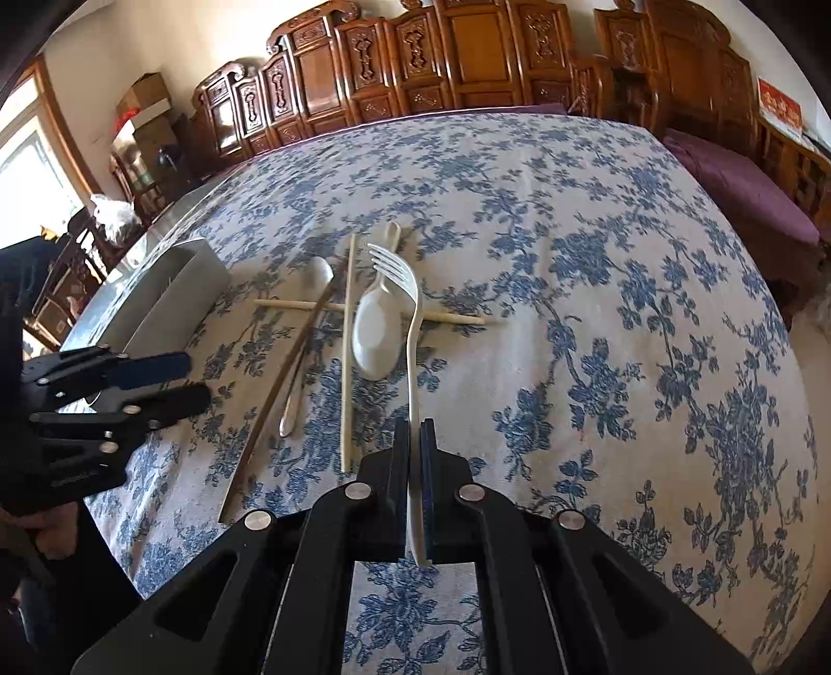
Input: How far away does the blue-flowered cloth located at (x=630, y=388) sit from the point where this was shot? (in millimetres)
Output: 141
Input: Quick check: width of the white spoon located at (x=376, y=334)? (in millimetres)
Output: 28
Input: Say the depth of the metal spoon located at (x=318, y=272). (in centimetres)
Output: 26.0
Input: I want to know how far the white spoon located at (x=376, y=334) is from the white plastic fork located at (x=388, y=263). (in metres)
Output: 0.048
